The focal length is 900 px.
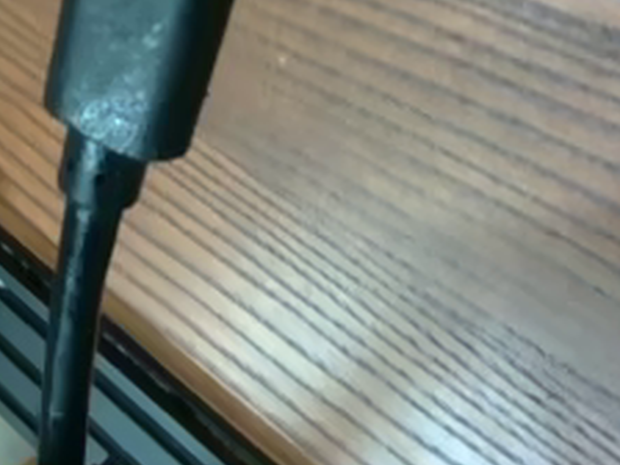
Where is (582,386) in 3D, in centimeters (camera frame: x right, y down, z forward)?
(7.3, 4.3, 28.1)

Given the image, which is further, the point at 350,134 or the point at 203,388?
the point at 203,388

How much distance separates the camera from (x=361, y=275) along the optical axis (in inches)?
11.77

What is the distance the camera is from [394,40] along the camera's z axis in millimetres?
278

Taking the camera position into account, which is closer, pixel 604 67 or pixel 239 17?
pixel 604 67

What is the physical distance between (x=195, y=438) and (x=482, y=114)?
0.14m

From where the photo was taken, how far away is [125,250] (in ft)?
1.09

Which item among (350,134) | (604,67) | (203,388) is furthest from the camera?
(203,388)

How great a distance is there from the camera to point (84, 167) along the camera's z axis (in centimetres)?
8.2

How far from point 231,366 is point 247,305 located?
0.03 m

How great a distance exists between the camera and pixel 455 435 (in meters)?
0.30

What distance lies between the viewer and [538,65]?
10.43 inches

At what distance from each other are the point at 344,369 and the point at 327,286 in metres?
0.03

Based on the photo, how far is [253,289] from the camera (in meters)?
0.32

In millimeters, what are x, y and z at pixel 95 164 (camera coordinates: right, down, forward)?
(-20, -6, 82)

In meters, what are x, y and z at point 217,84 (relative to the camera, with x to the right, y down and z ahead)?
(-0.031, -0.050, 0.303)

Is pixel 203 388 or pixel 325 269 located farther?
pixel 203 388

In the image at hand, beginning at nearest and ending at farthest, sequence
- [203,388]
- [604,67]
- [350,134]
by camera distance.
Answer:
[604,67] < [350,134] < [203,388]

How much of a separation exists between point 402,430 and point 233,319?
0.07 meters

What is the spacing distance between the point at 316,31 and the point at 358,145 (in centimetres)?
3.7

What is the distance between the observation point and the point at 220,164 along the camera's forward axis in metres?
0.31

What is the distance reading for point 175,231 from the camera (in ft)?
1.06

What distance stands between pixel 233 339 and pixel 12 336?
9.1 cm
